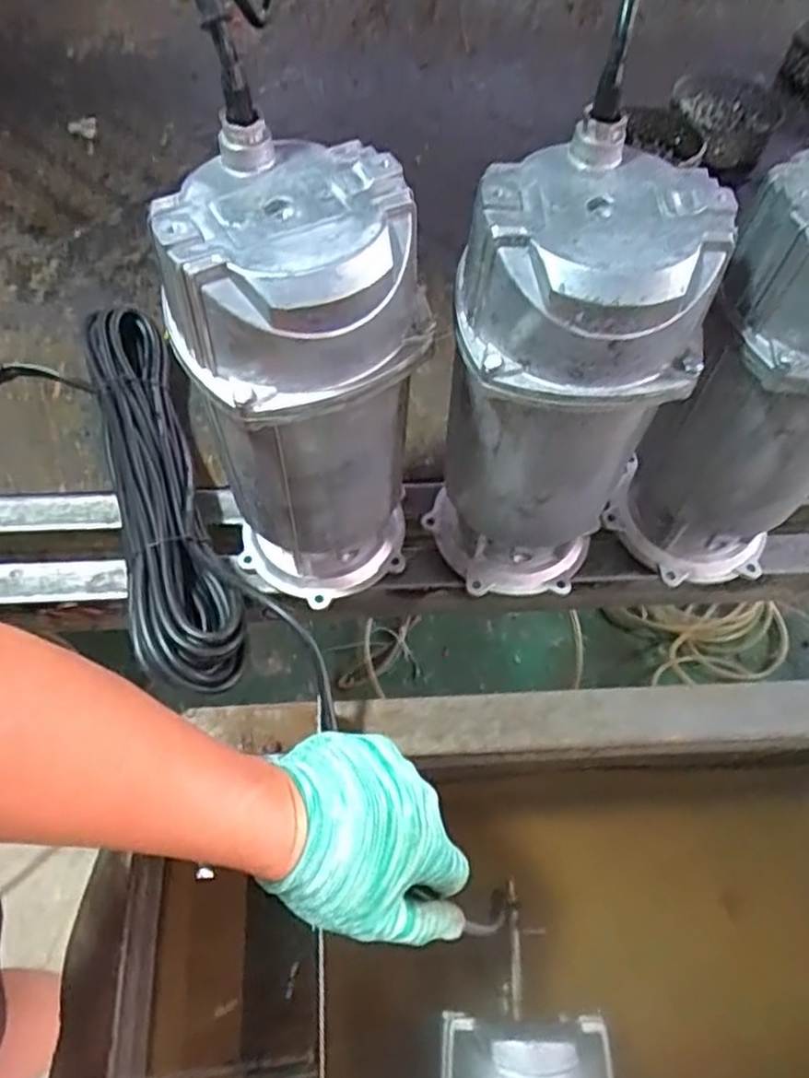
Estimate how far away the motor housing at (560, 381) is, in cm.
46.3
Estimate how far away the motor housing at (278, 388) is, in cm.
44.9
